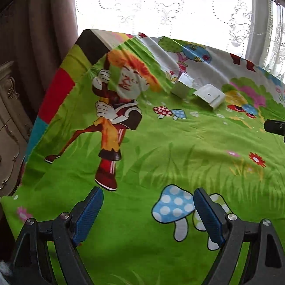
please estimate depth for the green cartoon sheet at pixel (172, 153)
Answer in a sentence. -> The range from the camera to the green cartoon sheet at pixel (172, 153) is 0.180 m.
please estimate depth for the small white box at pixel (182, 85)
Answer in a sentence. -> The range from the camera to the small white box at pixel (182, 85) is 0.262 m.
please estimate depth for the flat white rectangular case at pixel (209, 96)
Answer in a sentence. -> The range from the camera to the flat white rectangular case at pixel (209, 96) is 0.276 m.
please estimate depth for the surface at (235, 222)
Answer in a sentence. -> The range from the camera to the surface at (235, 222) is 0.057 m.
